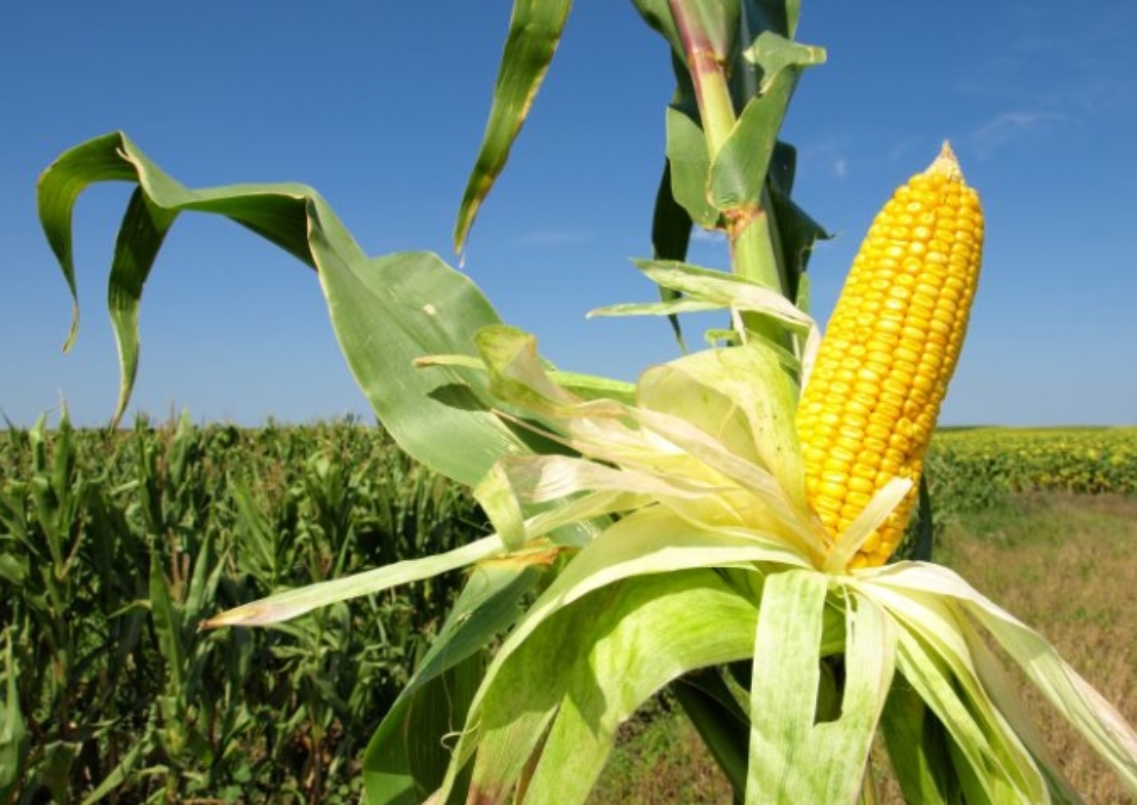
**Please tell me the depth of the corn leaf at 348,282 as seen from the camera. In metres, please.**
0.605 m

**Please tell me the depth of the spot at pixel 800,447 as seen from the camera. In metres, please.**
0.563 m

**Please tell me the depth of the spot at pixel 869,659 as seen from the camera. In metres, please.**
0.508 m

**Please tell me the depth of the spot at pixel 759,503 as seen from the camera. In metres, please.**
0.535 m

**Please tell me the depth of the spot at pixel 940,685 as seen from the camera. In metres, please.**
0.518 m

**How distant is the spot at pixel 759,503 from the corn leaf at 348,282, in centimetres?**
22.2 cm

